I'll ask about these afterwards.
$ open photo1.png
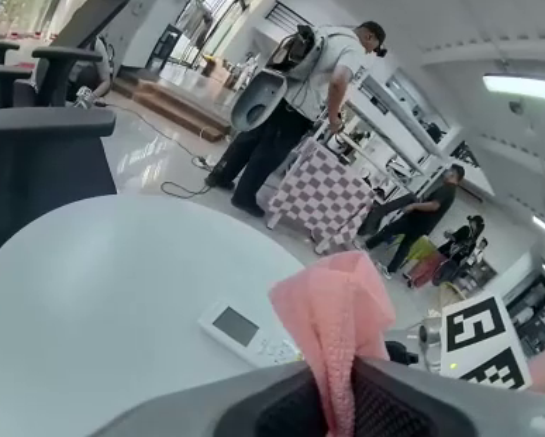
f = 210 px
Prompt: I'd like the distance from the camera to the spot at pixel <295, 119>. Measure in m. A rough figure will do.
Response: 1.5 m

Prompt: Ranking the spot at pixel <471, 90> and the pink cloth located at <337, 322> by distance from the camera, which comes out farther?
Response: The spot at pixel <471, 90>

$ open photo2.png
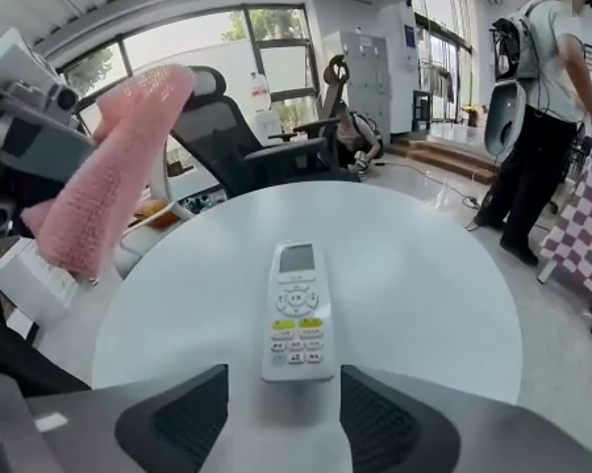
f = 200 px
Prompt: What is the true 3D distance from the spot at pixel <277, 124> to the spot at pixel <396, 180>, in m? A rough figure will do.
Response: 1.7 m

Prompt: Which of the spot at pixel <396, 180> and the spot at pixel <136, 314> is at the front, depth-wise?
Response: The spot at pixel <136, 314>

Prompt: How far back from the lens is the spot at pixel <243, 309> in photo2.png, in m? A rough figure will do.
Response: 0.2 m

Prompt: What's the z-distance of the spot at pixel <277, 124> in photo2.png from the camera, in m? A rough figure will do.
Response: 2.5 m

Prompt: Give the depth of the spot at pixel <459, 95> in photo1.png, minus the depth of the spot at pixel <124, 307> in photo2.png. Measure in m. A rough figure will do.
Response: 2.2 m

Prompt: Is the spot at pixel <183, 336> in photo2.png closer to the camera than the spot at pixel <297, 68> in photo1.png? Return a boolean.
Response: True

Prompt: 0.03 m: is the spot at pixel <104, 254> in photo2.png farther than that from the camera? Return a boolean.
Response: True

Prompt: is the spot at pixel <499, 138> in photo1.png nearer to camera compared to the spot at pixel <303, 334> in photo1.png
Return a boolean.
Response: False

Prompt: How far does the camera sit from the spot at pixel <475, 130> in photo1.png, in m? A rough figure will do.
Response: 2.7 m

